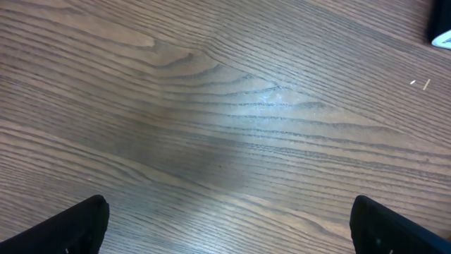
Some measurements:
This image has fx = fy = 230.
Which gripper-frame move puts the fingers right at the white barcode scanner?
Answer: The fingertips need to go 21.9 centimetres right, 5.9 centimetres up and 18.3 centimetres forward.
